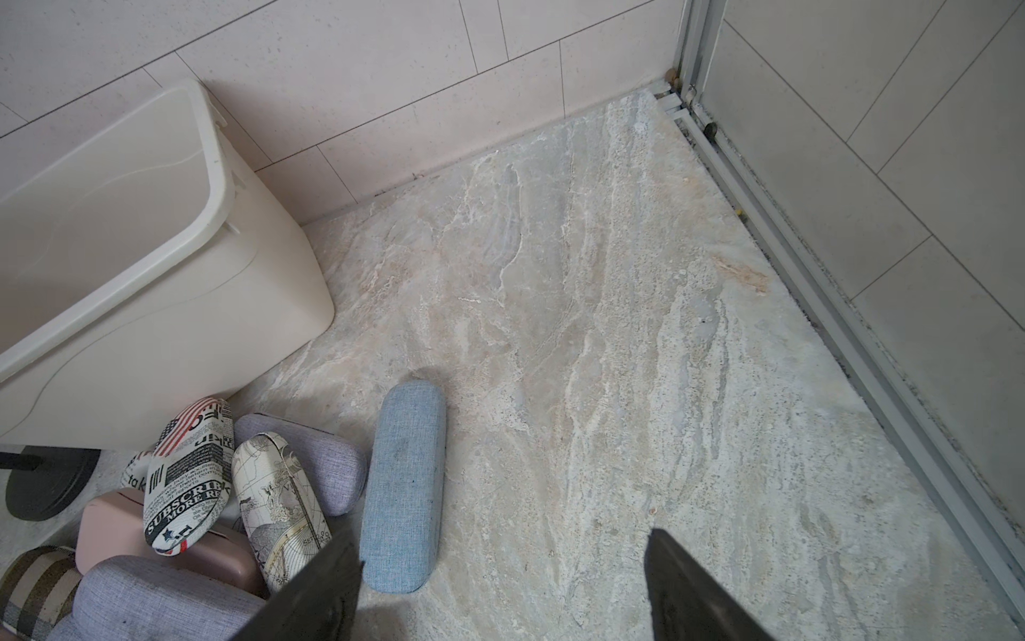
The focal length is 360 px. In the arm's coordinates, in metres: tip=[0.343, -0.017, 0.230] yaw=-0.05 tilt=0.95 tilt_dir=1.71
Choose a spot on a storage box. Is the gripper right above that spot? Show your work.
Storage box: at (166, 310)
Where the gripper would land: (565, 538)
Gap right in the image ≈ -0.311 m
Gap up in the image ≈ 0.156 m
Image right, in the arm's axes = (cos(yaw), sin(yaw)) = (cos(-0.05), sin(-0.05)) = (0.999, -0.050)
Image up, in the arm's axes = (-sin(yaw), cos(yaw)) = (0.050, 0.999)
Move = gap right · image right + gap up · image up = -0.311 · (0.999, -0.050) + 0.156 · (0.050, 0.999) = (-0.303, 0.171) m
New position = tip + move = (0.343, -0.017) + (-0.303, 0.171) = (0.040, 0.154) m
Length of the move = √((-0.303)² + 0.171²) = 0.348 m
Lined up (within 0.02 m)? 0.348 ≥ 0.02, so no
